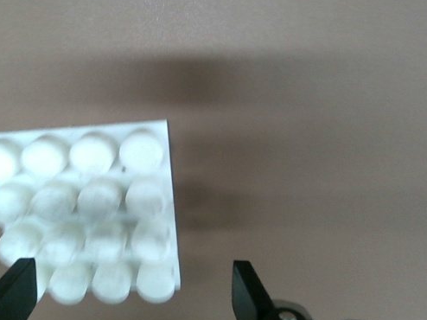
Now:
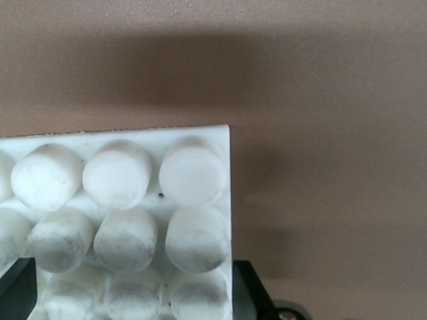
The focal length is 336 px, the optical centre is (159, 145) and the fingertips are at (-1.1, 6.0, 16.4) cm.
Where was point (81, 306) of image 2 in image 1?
[69, 249]
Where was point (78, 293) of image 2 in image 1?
[67, 238]
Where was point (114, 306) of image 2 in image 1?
[92, 249]
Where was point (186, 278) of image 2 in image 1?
[140, 225]
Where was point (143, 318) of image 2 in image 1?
[111, 254]
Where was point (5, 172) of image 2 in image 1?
[17, 154]
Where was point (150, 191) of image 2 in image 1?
[115, 164]
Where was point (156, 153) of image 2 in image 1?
[118, 139]
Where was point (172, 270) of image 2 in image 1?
[132, 221]
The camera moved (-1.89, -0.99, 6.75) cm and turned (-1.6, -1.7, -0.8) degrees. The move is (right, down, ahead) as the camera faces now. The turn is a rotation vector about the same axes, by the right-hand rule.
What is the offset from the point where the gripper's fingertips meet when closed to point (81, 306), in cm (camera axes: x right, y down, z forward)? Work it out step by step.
In image 1: (69, 249)
Lens distortion: small
With the camera's turn undone = (69, 249) rotated by (1.6, 1.7, 0.8) degrees = (79, 237)
Shift in y = 237 - 306 = -69 px
Pixels from centre = 237 - 145 = 92 px
Depth = (focal length * move down - pixels from centre * move ahead) / shift = (336 * (-0.99) - 92 * 6.75) / (-69) = (-332.64 - 621) / (-69) = -953.64 / (-69) = 13.8 cm
Right of the camera = (x - centre x) * depth / focal length = (81 - 159) * 13.8 / 336 = -3.2 cm
Down from the camera = (y - centre y) * depth / focal length = (306 - 145) * 13.8 / 336 = 6.6 cm
From the fingertips = (right, down, depth) - fingertips = (-3.2, 6.6, 13.8) - (-1.1, 6.0, 16.4) = (-2.1, 0.6, -2.6) cm
Between the fingers? maybe
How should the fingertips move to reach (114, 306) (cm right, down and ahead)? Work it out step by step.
In image 1: (92, 249)
Lens distortion: small
With the camera's turn undone = (92, 249) rotated by (1.6, 1.7, 0.8) degrees = (101, 237)
Shift in y = 237 - 306 = -69 px
Pixels from centre = 237 - 145 = 92 px
Depth = (focal length * move down - pixels from centre * move ahead) / shift = (336 * (-0.99) - 92 * 6.75) / (-69) = (-332.64 - 621) / (-69) = -953.64 / (-69) = 13.8 cm
Right of the camera = (x - centre x) * depth / focal length = (114 - 159) * 13.8 / 336 = -1.8 cm
Down from the camera = (y - centre y) * depth / focal length = (306 - 145) * 13.8 / 336 = 6.6 cm
From the fingertips = (right, down, depth) - fingertips = (-1.8, 6.6, 13.8) - (-1.1, 6.0, 16.4) = (-0.7, 0.6, -2.6) cm
Between the fingers? maybe
